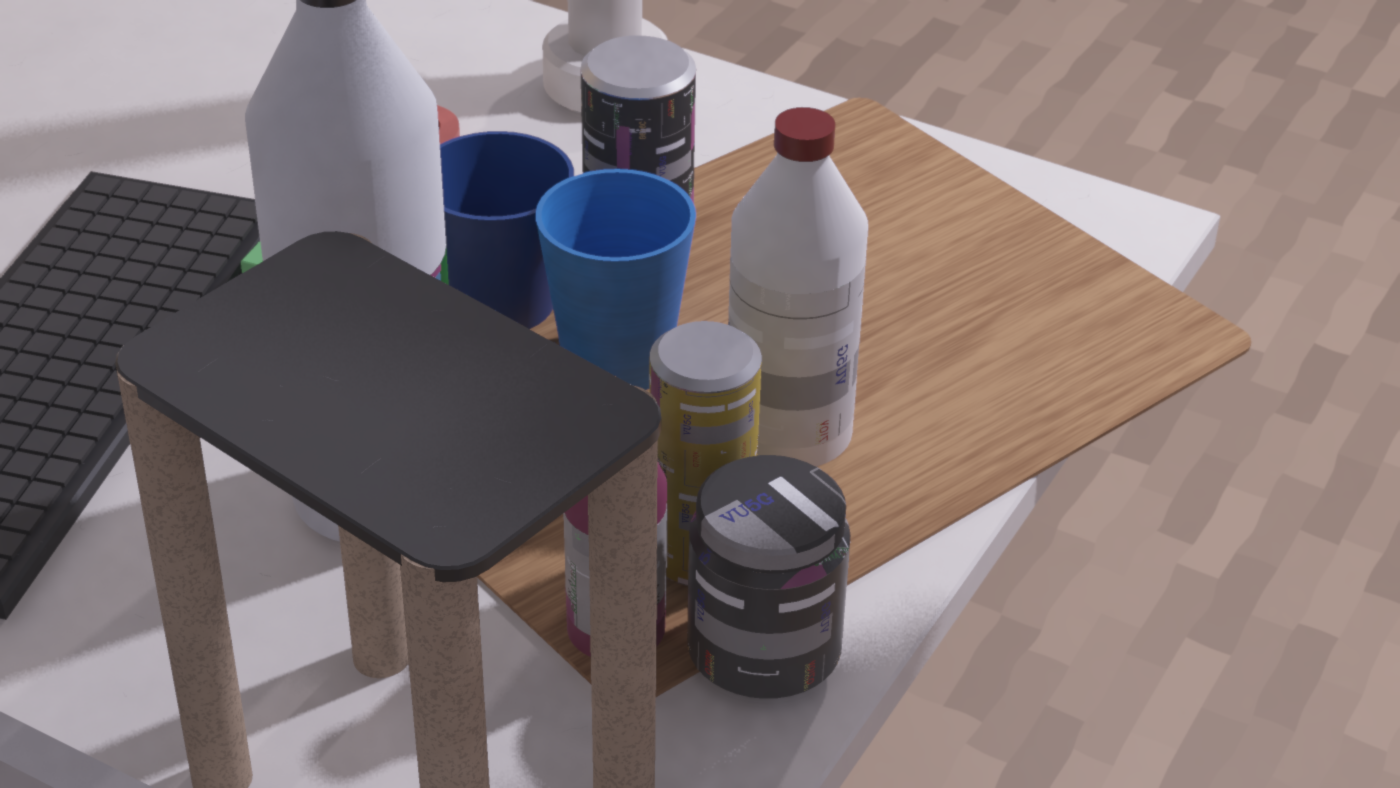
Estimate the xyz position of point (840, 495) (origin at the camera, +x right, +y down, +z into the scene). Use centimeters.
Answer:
(6.5, 4.7, 107.2)

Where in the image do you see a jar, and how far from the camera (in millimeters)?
[767, 576], 1053 millimeters

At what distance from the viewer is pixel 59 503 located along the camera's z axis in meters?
1.188

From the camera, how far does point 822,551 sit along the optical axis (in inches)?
41.46

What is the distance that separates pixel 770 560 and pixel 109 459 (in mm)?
388

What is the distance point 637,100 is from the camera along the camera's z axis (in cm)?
129.9

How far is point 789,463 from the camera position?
1.089 m

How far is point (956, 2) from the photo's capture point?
3101mm

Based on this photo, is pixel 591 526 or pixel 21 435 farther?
pixel 21 435

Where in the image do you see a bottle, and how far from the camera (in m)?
[801,290], 1.159 m

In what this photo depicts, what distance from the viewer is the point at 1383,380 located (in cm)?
248.7

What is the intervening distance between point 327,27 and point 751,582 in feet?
1.024

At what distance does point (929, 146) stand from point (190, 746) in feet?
2.170

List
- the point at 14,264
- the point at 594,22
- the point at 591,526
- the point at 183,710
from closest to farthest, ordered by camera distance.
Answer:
the point at 591,526
the point at 183,710
the point at 14,264
the point at 594,22

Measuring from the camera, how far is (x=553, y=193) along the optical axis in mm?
1255

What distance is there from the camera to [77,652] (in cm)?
112.5

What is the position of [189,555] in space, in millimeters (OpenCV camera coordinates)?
(-211, 67, 959)

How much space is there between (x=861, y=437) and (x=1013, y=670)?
3.083ft

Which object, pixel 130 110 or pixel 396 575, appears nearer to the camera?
pixel 396 575
